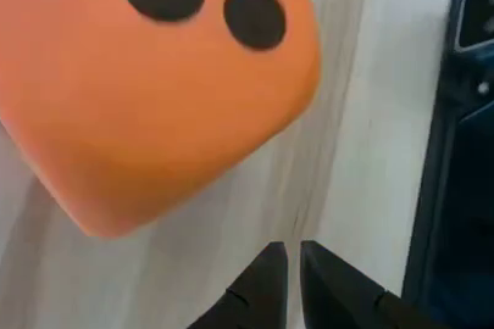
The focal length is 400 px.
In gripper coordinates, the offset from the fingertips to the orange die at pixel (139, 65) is 0.033 m to the left, 0.051 m up and 0.015 m back.
